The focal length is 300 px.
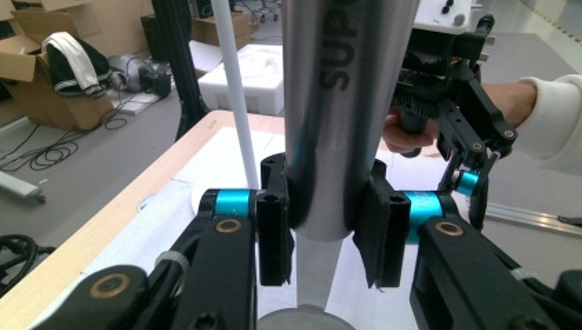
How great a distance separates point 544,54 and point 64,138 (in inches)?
156.25

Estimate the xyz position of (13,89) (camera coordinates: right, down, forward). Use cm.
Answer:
(-178.3, -48.7, 190.9)

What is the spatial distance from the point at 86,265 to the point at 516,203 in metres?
1.562

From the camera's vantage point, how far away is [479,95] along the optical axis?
0.208 meters

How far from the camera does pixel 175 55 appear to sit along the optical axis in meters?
1.325

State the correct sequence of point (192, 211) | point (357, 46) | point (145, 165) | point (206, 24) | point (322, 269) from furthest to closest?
point (206, 24) > point (145, 165) > point (192, 211) > point (322, 269) > point (357, 46)

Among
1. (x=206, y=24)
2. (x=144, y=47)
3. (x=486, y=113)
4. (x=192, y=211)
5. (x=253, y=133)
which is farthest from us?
(x=144, y=47)

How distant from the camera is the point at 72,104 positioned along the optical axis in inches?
72.28

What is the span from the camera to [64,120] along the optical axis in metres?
1.946

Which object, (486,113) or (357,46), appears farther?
(486,113)

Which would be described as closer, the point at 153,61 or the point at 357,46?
the point at 357,46

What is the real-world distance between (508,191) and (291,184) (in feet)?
5.347

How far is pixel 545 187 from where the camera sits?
4.539ft

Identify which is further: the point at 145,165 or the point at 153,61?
the point at 153,61

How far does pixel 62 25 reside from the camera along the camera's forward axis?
1826 mm

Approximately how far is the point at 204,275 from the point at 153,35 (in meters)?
3.308

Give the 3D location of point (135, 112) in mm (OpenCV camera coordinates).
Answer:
(-1107, -374, 2125)

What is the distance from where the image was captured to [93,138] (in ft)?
6.236

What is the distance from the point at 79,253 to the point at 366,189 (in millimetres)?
489

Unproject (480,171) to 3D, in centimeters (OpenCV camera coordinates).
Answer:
(13.0, 0.5, 20.4)

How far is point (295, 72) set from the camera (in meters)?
0.067

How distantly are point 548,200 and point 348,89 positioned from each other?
5.534 feet

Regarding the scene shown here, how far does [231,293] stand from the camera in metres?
0.051
